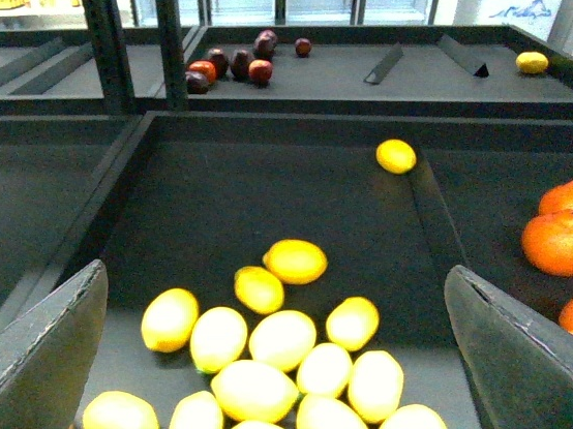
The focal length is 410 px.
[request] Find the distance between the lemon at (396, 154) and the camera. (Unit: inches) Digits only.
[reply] 32.9
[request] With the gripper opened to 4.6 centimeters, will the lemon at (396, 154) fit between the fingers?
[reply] no
